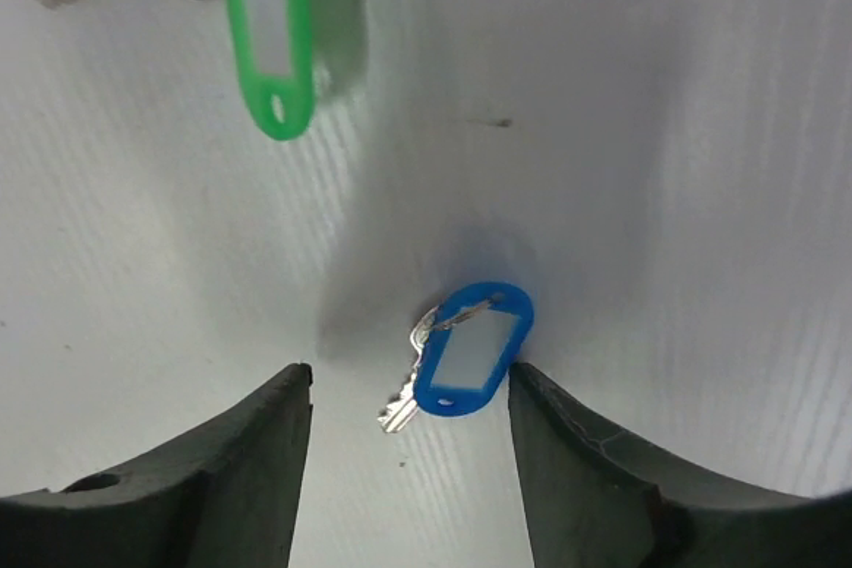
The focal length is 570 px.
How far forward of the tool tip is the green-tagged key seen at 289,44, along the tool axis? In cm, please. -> 1.8 cm
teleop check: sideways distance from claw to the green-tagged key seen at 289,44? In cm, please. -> left: 2.1 cm
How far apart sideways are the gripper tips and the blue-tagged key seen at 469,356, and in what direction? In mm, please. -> right: 15 mm
